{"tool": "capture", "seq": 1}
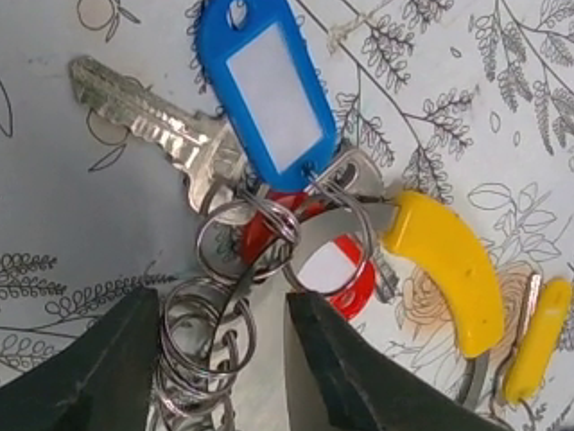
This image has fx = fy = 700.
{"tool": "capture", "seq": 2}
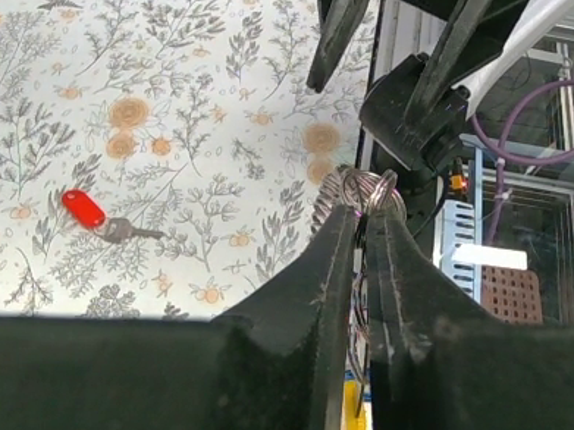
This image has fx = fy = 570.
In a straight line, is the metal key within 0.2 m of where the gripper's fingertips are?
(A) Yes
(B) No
(B)
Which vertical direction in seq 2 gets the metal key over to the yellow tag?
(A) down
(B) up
(A)
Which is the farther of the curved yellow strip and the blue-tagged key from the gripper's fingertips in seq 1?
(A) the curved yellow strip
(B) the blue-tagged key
(A)
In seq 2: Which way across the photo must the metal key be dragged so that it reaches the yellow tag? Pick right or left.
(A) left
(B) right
(B)
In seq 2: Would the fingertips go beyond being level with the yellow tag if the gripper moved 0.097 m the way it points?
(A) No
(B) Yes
(B)
